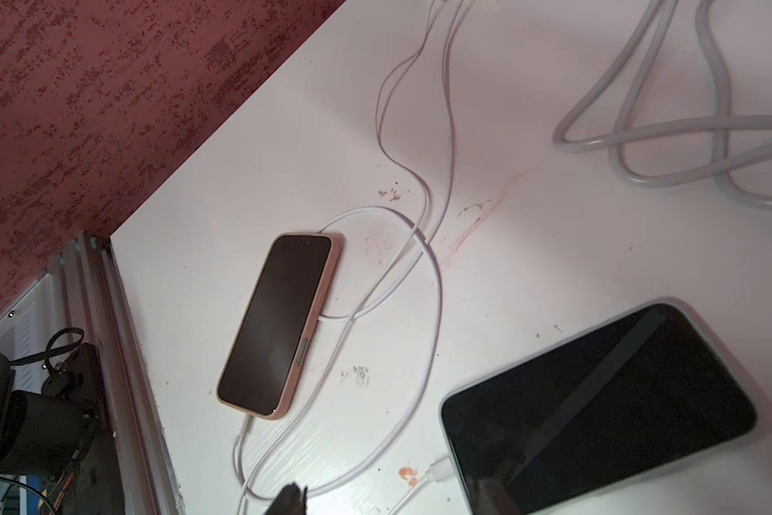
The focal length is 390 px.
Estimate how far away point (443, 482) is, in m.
0.238
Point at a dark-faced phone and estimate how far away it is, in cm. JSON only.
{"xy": [630, 397], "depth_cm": 21.0}
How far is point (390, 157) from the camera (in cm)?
37.1
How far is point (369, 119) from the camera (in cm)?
40.6
